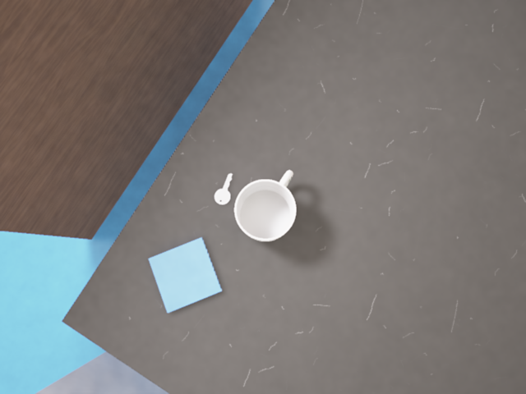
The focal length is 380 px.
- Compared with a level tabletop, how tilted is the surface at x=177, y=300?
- 0 degrees.
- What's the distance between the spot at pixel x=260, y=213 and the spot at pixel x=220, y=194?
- 7.2 cm.
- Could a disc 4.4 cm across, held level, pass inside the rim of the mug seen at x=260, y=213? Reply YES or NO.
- YES.
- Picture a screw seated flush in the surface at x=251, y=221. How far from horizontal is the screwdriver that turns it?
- 90 degrees.
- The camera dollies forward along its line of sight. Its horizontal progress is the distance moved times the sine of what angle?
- 9 degrees.
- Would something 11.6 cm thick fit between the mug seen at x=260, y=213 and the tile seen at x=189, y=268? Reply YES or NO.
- NO.
